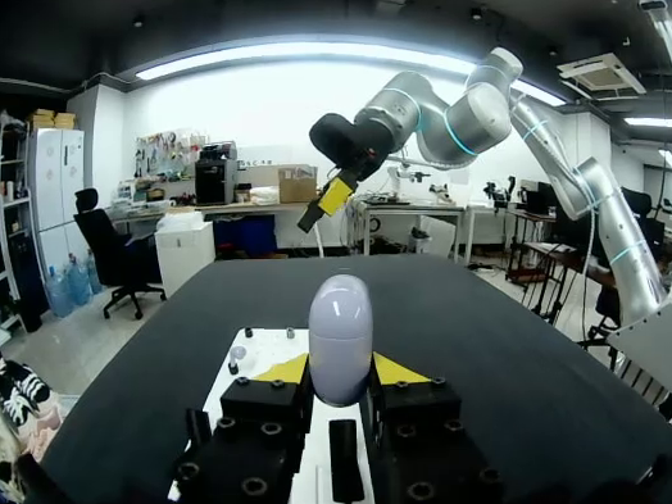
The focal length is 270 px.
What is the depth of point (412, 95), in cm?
40.6
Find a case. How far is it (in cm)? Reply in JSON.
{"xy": [341, 339], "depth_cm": 9.6}
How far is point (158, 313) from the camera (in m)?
0.406
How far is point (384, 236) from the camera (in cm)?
329.9
